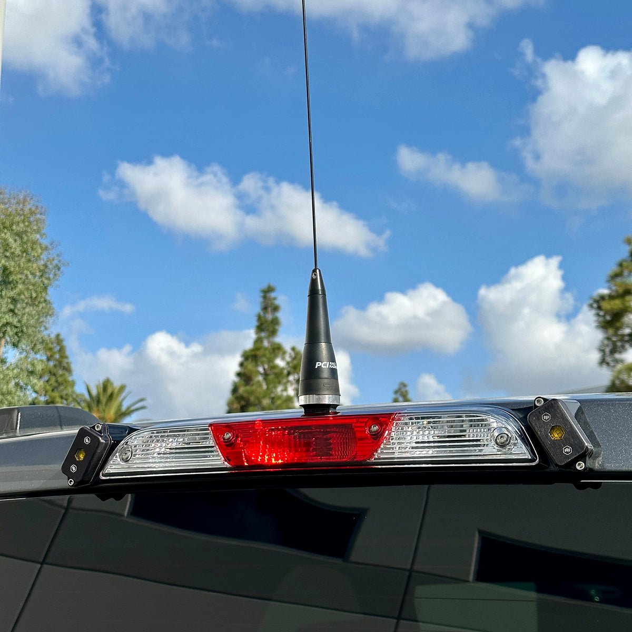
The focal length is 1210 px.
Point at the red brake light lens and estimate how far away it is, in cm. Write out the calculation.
Position in the image: (300, 440)
Edges: (216, 445), (385, 433)
Size in pixels = √((385 − 216)² + (445 − 433)²) = 169 px
Actual size ≈ 14.4 cm
Depth = focal length × actual size / size in pixels = 1210 × 14.4 / 169 = 103.1 cm
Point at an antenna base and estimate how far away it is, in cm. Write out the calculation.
Position in the image: (319, 400)
Edges: (298, 399), (339, 400)
Size in pixels = √((339 − 298)² + (400 − 399)²) = 41 px
Actual size ≈ 3.9 cm
Depth = focal length × actual size / size in pixels = 1210 × 3.9 / 41 = 115.1 cm
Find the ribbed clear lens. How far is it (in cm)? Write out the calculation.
Position in the image: (455, 438)
Edges: (384, 441), (525, 438)
Size in pixels = √((525 − 384)² + (441 − 438)²) = 141 px
Actual size ≈ 11.6 cm
Depth = focal length × actual size / size in pixels = 1210 × 11.6 / 141 = 99.5 cm
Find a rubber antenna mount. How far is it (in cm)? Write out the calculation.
Position in the image: (318, 355)
Edges: (316, 268), (319, 412)
Size in pixels = √((319 − 316)² + (412 − 268)²) = 144 px
Actual size ≈ 14.0 cm
Depth = focal length × actual size / size in pixels = 1210 × 14.0 / 144 = 117.6 cm
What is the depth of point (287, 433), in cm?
102.9
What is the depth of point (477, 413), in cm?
99.2
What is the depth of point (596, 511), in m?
0.95
